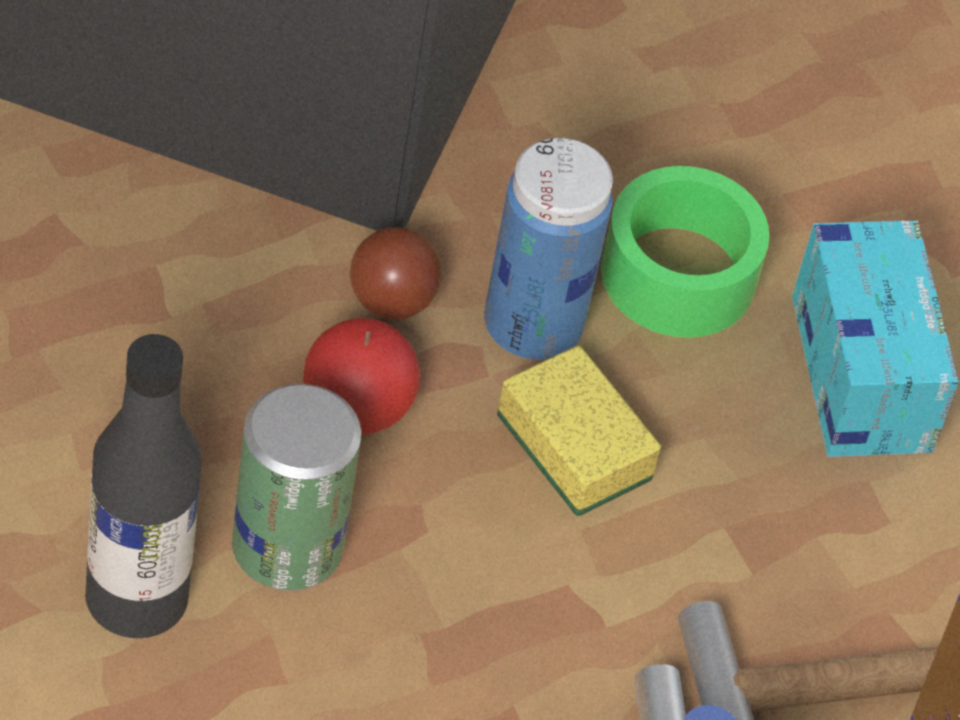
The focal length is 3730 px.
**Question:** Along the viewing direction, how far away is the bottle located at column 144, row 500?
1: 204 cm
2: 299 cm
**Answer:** 1: 204 cm

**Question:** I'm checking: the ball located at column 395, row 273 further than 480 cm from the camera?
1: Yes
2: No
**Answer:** 2: No

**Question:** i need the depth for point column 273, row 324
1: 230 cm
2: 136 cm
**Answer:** 1: 230 cm

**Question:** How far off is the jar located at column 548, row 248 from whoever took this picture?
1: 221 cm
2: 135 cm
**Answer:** 1: 221 cm

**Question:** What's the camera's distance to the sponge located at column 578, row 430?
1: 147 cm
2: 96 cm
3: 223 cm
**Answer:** 3: 223 cm

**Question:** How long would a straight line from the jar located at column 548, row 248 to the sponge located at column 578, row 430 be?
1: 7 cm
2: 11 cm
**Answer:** 2: 11 cm

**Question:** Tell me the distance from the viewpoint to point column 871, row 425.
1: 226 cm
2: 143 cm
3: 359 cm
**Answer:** 1: 226 cm

